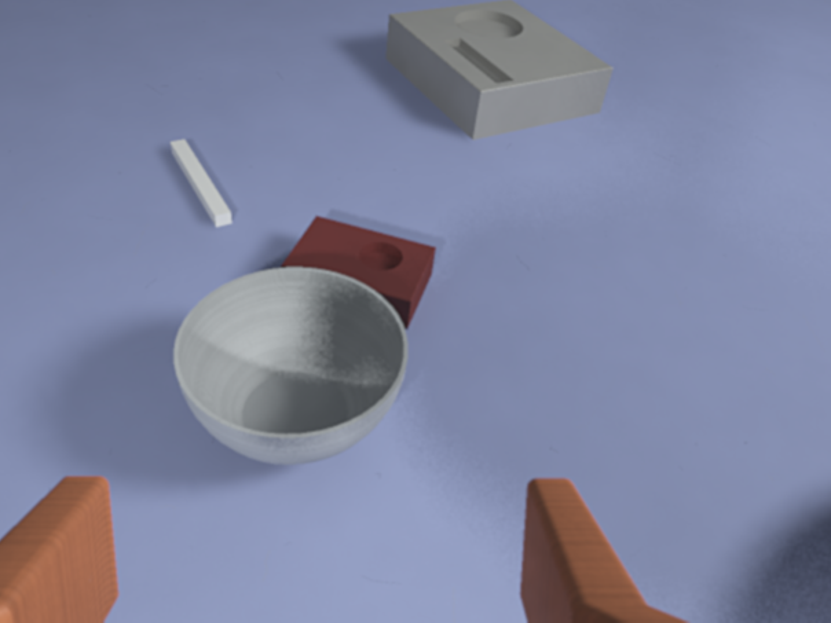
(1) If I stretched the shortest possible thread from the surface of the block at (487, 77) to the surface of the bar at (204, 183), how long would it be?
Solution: 16.5 cm
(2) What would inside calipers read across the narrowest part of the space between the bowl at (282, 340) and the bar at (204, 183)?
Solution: 9.1 cm
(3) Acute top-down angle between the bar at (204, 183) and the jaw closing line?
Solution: 61 degrees
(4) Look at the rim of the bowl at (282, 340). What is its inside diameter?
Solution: 7.8 cm
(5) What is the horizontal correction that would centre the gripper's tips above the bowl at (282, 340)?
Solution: 12.2 cm
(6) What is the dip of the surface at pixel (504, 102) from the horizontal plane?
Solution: 90 degrees
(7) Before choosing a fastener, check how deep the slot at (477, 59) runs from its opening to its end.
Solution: 0.6 cm
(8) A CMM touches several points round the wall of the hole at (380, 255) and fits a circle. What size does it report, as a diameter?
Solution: 2.0 cm
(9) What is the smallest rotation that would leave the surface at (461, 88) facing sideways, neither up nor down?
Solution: 0 degrees
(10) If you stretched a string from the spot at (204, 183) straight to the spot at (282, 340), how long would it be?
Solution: 12.8 cm
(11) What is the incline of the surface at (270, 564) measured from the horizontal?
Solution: 0 degrees
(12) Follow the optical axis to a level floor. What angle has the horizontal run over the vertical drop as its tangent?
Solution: 46 degrees
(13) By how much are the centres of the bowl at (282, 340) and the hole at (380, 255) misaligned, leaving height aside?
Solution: 8.6 cm
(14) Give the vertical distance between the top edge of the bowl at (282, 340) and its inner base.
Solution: 3.9 cm
